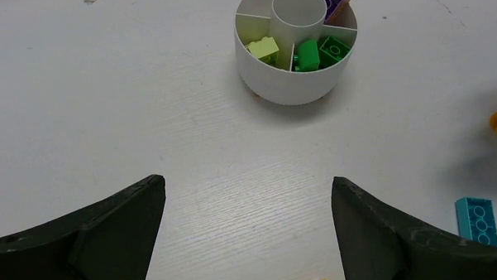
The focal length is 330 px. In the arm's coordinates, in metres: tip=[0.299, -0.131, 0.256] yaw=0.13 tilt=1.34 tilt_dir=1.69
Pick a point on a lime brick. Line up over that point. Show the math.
Lime brick: at (263, 48)
Going straight down, the gripper lands at: (242, 254)
Offset right in the image ≈ 0.017 m
Offset up in the image ≈ 0.212 m
Image right, in the arm's axes = (cos(yaw), sin(yaw)) = (cos(0.13), sin(0.13)) = (0.992, 0.130)
Image up, in the arm's axes = (-sin(yaw), cos(yaw)) = (-0.130, 0.992)
Move = offset right * image right + offset up * image up = 0.017 * (0.992, 0.130) + 0.212 * (-0.130, 0.992) = (-0.011, 0.213) m
New position = tip + move = (0.299, -0.131) + (-0.011, 0.213) = (0.288, 0.082) m
Length of the move = sqrt((-0.011)^2 + 0.213^2) = 0.213 m
Lined up before the move (within 0.02 m)? 0.213 >= 0.02, so no
